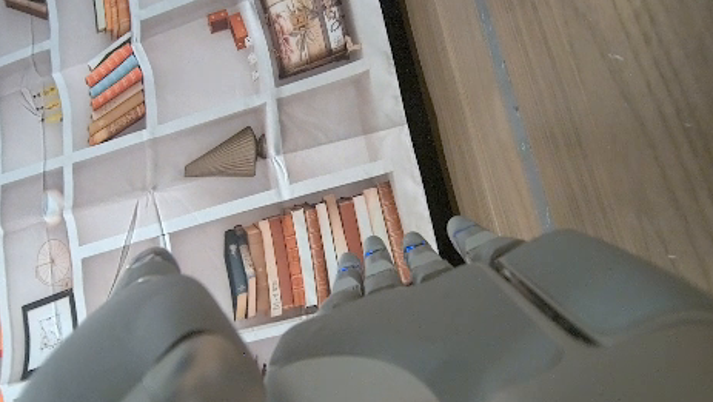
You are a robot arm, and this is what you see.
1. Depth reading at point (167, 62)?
53.1 centimeters
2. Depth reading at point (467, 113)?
36.4 centimeters
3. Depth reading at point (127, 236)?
49.1 centimeters
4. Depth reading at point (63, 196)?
50.7 centimeters
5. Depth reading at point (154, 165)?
50.7 centimeters
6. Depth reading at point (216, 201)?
48.7 centimeters
